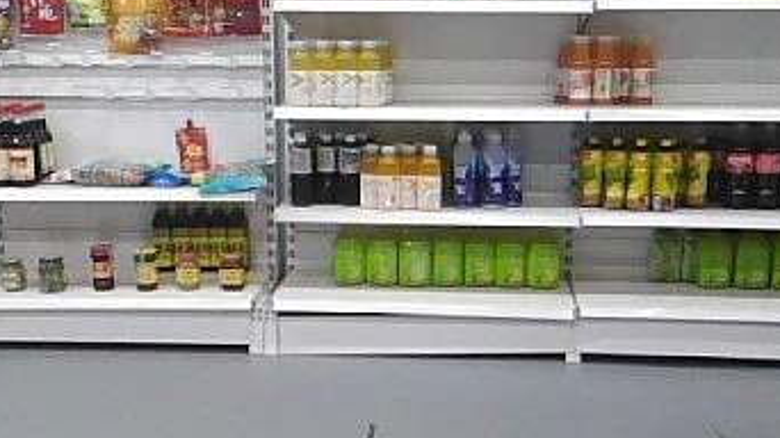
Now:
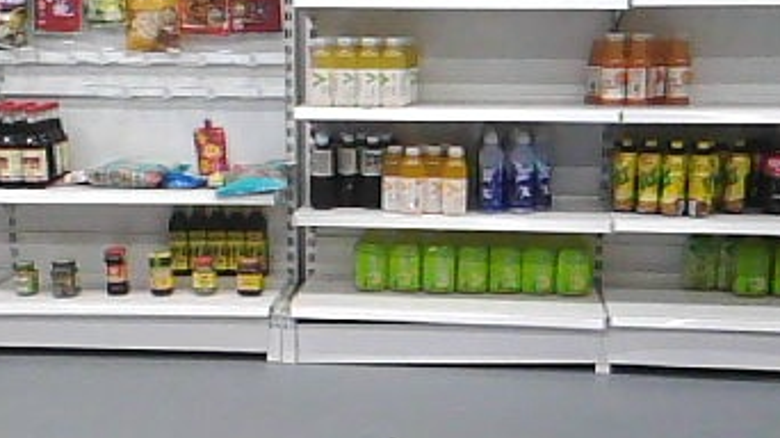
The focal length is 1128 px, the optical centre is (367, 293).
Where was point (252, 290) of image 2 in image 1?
[234, 285]
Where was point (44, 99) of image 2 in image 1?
[30, 100]
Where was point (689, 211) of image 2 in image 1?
[654, 205]
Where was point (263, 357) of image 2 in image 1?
[246, 349]
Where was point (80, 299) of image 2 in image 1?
[67, 295]
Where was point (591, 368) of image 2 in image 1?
[562, 357]
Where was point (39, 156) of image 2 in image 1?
[26, 155]
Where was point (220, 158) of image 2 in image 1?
[201, 157]
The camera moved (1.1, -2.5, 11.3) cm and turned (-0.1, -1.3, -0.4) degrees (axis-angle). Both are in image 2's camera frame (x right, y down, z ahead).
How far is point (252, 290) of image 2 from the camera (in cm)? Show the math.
Same point in image 1: (234, 285)
Lens distortion: small
With the camera's turn undone = (234, 285) rotated by (0.1, 1.3, 0.4) degrees = (260, 282)
Parallax in x = 260 − 252 = 8 px, too small to triangulate
Depth by eye ≈ 313.6 cm
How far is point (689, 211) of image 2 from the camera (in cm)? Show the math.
Same point in image 1: (654, 205)
Lens distortion: small
With the camera's turn undone = (654, 205) rotated by (0.1, 1.3, 0.4) degrees = (682, 205)
Parallax in x = 682 − 689 = -7 px, too small to triangulate
Depth by eye ≈ 302.5 cm
